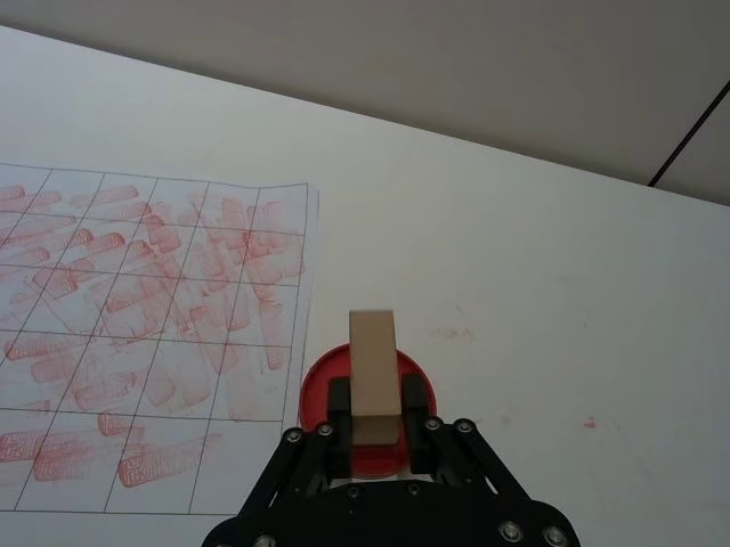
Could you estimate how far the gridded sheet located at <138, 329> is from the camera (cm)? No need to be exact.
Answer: 23cm
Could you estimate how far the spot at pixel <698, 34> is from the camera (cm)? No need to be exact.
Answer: 28cm
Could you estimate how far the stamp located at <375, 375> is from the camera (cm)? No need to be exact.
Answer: 16cm
